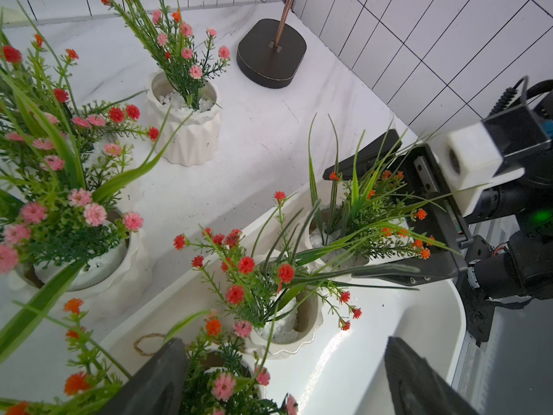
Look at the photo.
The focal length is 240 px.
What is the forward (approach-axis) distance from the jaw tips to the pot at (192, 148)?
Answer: 9.5 inches
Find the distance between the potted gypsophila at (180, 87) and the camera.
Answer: 10.2 inches
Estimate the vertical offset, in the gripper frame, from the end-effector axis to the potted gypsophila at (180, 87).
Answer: Up: 3.4 inches
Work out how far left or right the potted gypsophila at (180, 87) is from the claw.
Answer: Left: 4.2 inches
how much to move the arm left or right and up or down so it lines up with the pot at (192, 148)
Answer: Left: 4.3 inches and up: 0.8 inches
